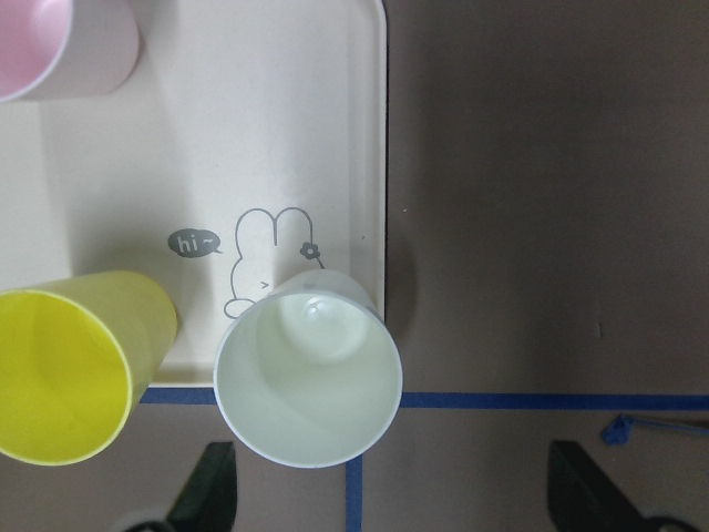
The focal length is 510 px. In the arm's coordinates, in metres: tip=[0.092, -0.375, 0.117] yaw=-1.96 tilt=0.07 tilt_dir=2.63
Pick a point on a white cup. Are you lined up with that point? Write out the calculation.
White cup: at (308, 382)
Spot straight below the gripper: (389, 386)
Gap right in the picture ~ -0.040 m
Gap up in the picture ~ -0.021 m
Picture right, in the arm's axes = (cos(yaw), sin(yaw)) = (cos(-1.96), sin(-1.96)) = (-0.379, -0.925)
Picture up, in the arm's axes = (-sin(yaw), cos(yaw)) = (0.925, -0.379)
Move = gap right * picture right + gap up * picture up = -0.040 * (-0.379, -0.925) + (-0.021) * (0.925, -0.379) = (-0.004, 0.045) m
New position = tip + move = (0.092, -0.375) + (-0.004, 0.045) = (0.088, -0.330) m
Length of the move = sqrt((-0.004)**2 + 0.045**2) = 0.045 m
Lined up (within 0.02 m)? 0.045 >= 0.02, so no
